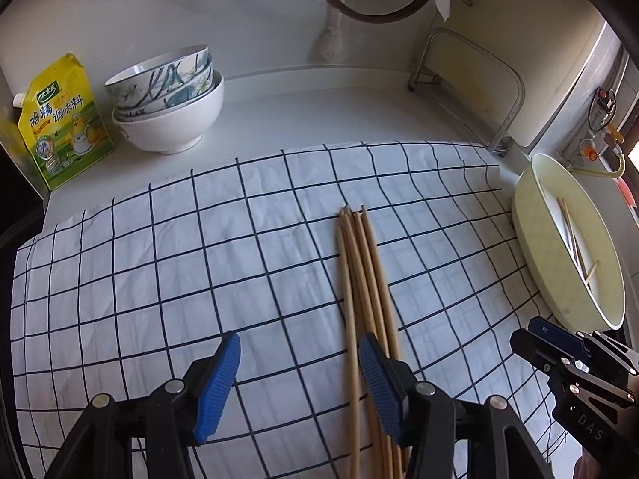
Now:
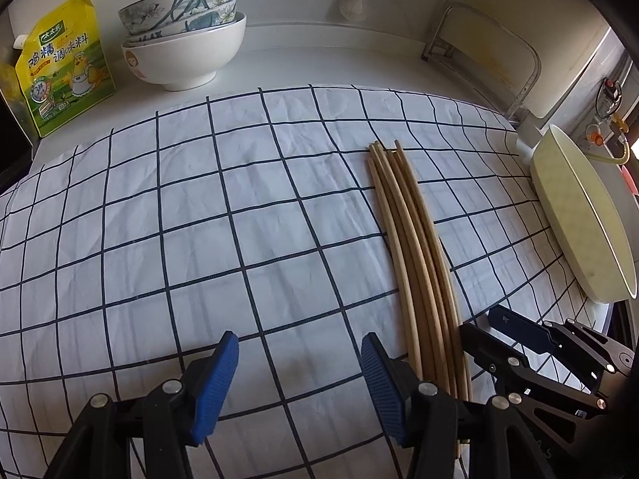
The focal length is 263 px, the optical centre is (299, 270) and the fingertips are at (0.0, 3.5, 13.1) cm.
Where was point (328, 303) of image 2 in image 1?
[286, 362]
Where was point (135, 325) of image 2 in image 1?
[145, 374]
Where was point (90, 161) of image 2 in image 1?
[97, 229]
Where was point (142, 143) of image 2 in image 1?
[139, 216]
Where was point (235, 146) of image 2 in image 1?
[215, 222]
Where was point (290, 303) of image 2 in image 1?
[257, 362]
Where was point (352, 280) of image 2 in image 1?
[306, 344]
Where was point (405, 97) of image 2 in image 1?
[376, 150]
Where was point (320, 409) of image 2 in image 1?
[279, 440]
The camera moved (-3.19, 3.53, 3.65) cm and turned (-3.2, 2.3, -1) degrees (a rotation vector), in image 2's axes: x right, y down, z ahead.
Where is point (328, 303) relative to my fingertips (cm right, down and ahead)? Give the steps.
Same point in image 1: (286, 362)
Lens distortion: small
With the camera's turn undone = (286, 362) rotated by (3.2, -2.3, 1) degrees = (274, 346)
Disparity in x = 274 - 328 = -54 px
Pixels from centre = 274 - 299 = -25 px
Depth = (focal length × move right - pixels from centre × move ahead) / disparity = (263 × (-3.19) - (-25) × 3.65) / (-54) = (-838.97 - (-91.25)) / (-54) = -747.72 / (-54) = 13.8 cm
Right of the camera = (x - centre x) × depth / focal length = (328 - 299) × 13.8 / 263 = 1.5 cm
Down from the camera = (y - centre y) × depth / focal length = (303 - 270) × 13.8 / 263 = 1.7 cm
From the fingertips = (right, down, depth) - fingertips = (1.5, 1.7, 13.8) - (0.0, 3.5, 13.1) = (1.5, -1.8, 0.7) cm
If I closed now, would that point be between the fingertips? maybe
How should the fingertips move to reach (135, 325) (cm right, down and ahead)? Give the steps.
Same point in image 1: (145, 374)
Lens distortion: too large to triangulate
Depth ≈ 11.9 cm
Right of the camera ≈ -8.8 cm
Down from the camera ≈ 3.0 cm
From the fingertips = (right, down, depth) - fingertips = (-8.8, 3.0, 11.9) - (0.0, 3.5, 13.1) = (-8.8, -0.5, -1.2) cm
If I closed now, would that point be between the fingertips? no
